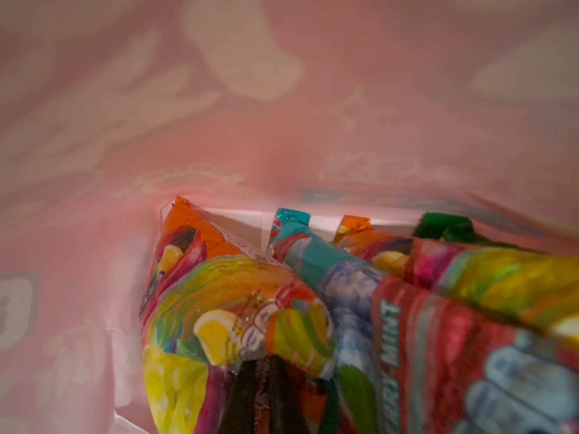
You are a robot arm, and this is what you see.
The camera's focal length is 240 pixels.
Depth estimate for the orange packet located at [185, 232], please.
141 mm
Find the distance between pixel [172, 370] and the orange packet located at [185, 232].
71 mm
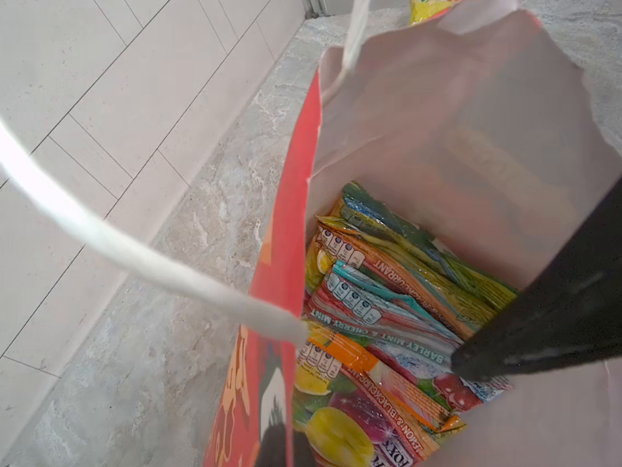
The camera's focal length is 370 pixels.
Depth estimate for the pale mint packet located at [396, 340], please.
272 mm
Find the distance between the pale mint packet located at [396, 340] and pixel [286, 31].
696 mm
